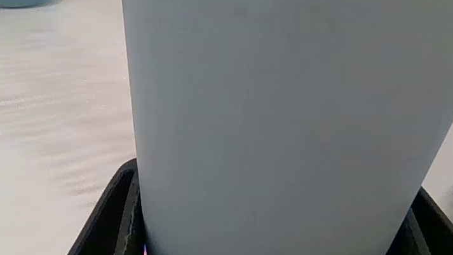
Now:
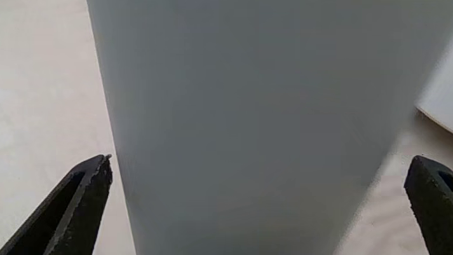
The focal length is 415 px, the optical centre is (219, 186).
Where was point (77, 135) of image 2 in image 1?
out of view
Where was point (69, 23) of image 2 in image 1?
out of view
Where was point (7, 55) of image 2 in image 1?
out of view
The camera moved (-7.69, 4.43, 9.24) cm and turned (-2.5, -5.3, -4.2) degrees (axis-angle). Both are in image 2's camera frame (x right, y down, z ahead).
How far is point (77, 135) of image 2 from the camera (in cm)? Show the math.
In image 1: out of view, so can't triangulate
Depth by eye ≈ 22.7 cm
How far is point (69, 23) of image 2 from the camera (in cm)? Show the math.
In image 1: out of view, so can't triangulate
Depth by eye ≈ 34.4 cm
